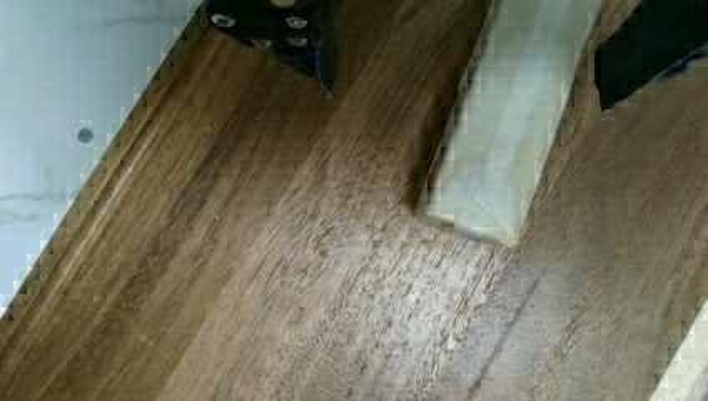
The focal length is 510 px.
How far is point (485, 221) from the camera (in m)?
0.171
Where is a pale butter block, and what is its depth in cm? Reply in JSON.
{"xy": [510, 104], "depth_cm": 17.3}
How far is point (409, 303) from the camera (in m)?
0.199
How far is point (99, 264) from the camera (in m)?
0.197
